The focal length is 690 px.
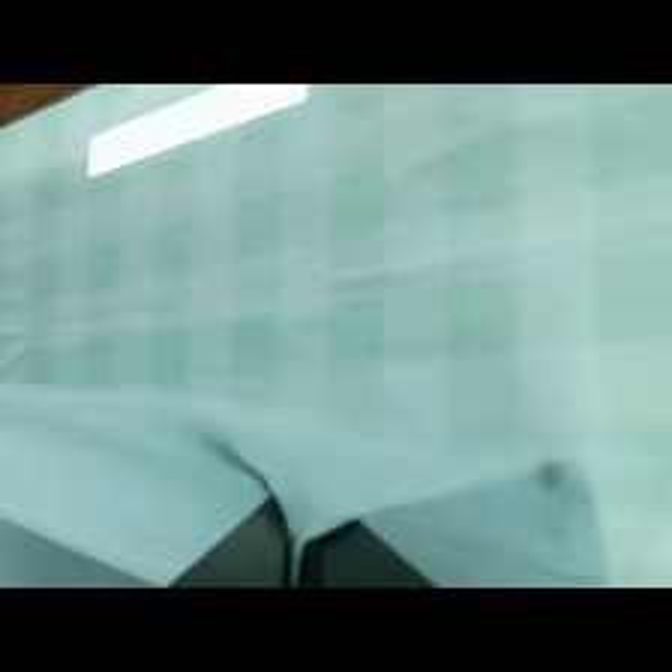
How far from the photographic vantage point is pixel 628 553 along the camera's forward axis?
1.038ft

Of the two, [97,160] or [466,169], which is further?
[97,160]

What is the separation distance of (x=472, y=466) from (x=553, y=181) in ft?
0.507

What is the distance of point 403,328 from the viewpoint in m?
0.398

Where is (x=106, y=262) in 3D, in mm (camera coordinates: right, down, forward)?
(-149, -89, 553)

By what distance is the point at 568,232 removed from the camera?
1.151ft

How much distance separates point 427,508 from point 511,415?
68 mm

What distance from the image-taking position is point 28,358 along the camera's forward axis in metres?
0.594

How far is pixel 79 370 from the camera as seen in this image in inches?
21.94

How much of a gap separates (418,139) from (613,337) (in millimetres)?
162

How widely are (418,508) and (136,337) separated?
26.0 cm

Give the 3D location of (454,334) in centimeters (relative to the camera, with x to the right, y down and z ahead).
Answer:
(9.0, -2.1, 37.9)

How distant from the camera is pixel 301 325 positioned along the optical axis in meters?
0.439

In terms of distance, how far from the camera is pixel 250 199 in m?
0.476

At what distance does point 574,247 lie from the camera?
0.349 m

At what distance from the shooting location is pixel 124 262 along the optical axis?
0.541 m

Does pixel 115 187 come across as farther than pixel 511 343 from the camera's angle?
Yes

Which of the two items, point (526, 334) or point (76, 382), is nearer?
point (526, 334)

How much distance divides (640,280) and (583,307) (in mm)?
28

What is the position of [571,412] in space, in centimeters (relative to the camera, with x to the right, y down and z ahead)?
(13.8, 1.9, 33.9)

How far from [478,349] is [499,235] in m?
0.063
